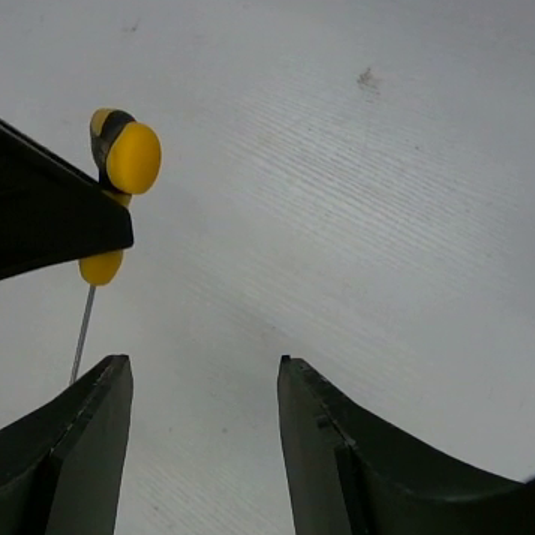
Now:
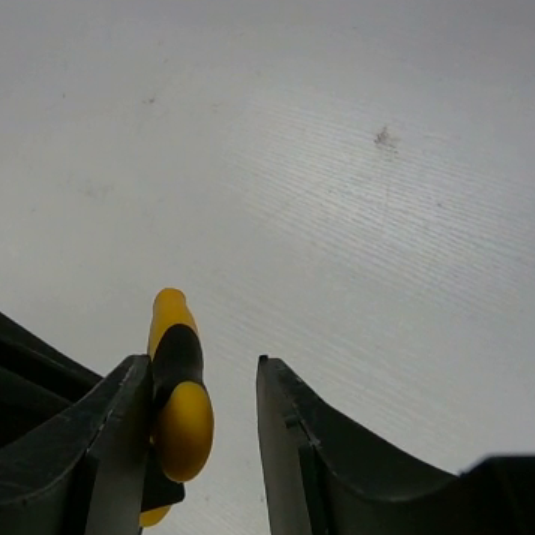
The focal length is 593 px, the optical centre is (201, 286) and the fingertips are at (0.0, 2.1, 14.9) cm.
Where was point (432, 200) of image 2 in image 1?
[410, 142]
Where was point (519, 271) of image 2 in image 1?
[488, 216]
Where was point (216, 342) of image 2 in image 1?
[188, 277]
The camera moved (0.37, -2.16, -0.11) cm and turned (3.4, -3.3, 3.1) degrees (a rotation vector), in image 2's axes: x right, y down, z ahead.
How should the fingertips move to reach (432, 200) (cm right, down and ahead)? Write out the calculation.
Match in image 1: (410, 142)
Lens distortion: small
With the camera's turn undone = (410, 142) rotated by (-3.4, 3.3, -3.1) degrees = (439, 164)
Parallax in y = 164 - 200 = -36 px
Pixels from centre = 164 - 286 = -122 px
Depth = (focal length × move down - pixels from centre × move ahead) / parallax = (593 × (-2.16) - (-122) × (-0.11)) / (-36) = (-1280.88 - 13.42) / (-36) = -1294.3 / (-36) = 36.0 cm
Right of the camera = (x - centre x) × depth / focal length = (432 - 201) × 36.0 / 593 = 14.0 cm
Down from the camera = (y - centre y) × depth / focal length = (200 - 286) × 36.0 / 593 = -5.2 cm
From the fingertips = (right, down, depth) - fingertips = (14.0, -5.2, 36.0) - (0.0, 2.1, 14.9) = (14.0, -7.3, 21.1) cm
Would the fingertips close on that exact spot? no
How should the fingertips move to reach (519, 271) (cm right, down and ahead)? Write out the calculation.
Match in image 1: (488, 216)
Lens distortion: small
With the camera's turn undone = (488, 216) rotated by (-3.4, 3.3, -3.1) degrees = (526, 233)
Parallax in y = 233 - 271 = -38 px
Pixels from centre = 233 - 286 = -53 px
Depth = (focal length × move down - pixels from centre × move ahead) / parallax = (593 × (-2.16) - (-53) × (-0.11)) / (-38) = (-1280.88 - 5.83) / (-38) = -1286.71 / (-38) = 33.9 cm
Right of the camera ≈ 18.4 cm
Down from the camera ≈ -0.8 cm
From the fingertips = (right, down, depth) - fingertips = (18.4, -0.8, 33.9) - (0.0, 2.1, 14.9) = (18.4, -2.9, 19.0) cm
Would the fingertips close on that exact spot? no
